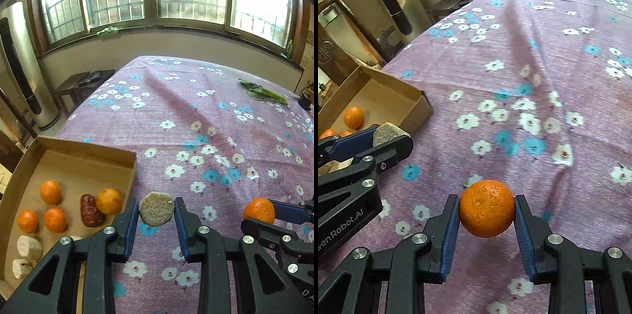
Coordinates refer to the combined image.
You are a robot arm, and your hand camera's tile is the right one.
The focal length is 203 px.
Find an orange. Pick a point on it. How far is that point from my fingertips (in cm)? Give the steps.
Where the fingertips would meet: pixel (486, 203), depth ≈ 12.9 cm
Orange: pixel (486, 209), depth ≈ 10.6 cm
Ahead = object depth − fingertip depth = 10.6 − 12.9 = -2.3 cm
Right of the fingertips ≈ 0.0 cm
Down from the fingertips ≈ -0.3 cm
Distance = √(ahead² + right² + down²) = √((-2.3)² + 0.0² + (-0.3)²) = 2.3 cm
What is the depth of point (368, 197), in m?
0.09
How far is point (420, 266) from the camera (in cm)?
6.6
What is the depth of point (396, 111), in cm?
27.9
